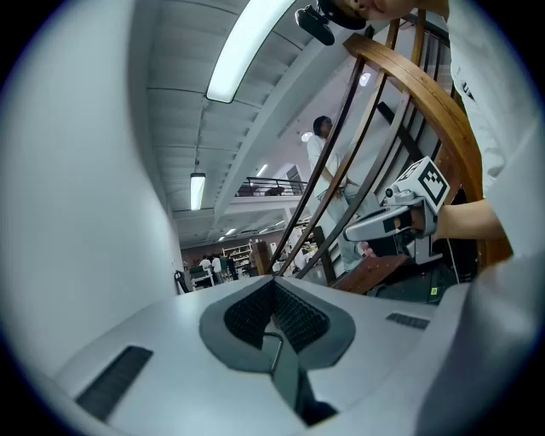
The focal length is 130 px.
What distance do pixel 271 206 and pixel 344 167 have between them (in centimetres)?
385.6

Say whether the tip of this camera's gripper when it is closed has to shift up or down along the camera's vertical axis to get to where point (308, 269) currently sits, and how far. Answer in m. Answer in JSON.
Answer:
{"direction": "down", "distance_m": 0.439}

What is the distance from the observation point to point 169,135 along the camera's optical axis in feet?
3.56

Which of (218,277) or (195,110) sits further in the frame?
(218,277)

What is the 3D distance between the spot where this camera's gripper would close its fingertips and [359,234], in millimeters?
149

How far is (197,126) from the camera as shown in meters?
1.12

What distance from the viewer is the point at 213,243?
19.960 ft

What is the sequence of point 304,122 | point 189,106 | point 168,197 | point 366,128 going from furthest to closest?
point 304,122 → point 168,197 → point 189,106 → point 366,128

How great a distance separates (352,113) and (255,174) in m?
4.08

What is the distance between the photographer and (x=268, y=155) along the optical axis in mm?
5247

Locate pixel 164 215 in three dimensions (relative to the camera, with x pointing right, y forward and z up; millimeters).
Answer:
(-1861, 1845, -13)

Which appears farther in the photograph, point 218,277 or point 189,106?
point 218,277

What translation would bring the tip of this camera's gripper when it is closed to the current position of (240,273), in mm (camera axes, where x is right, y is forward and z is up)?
(-1555, 5746, -2820)

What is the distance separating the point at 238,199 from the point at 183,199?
166.3cm

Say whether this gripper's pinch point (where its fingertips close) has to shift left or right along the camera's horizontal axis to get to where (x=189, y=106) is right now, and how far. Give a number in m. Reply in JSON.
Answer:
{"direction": "left", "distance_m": 0.805}

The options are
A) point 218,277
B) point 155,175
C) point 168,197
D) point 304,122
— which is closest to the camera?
point 155,175

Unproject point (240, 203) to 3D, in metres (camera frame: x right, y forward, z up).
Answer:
(-0.985, 3.913, 0.376)

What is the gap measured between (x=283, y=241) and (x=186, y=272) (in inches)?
116.70

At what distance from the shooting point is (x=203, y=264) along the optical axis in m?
5.42

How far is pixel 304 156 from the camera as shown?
5499mm

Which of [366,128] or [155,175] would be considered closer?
[366,128]

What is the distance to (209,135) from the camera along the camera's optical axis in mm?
1326

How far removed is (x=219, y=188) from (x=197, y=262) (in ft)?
15.27

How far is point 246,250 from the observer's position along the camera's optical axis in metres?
6.20

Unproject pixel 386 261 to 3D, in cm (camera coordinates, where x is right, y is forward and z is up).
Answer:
(72.4, 63.1, -29.8)

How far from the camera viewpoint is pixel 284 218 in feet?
15.97

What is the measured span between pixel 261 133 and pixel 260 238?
5.23m
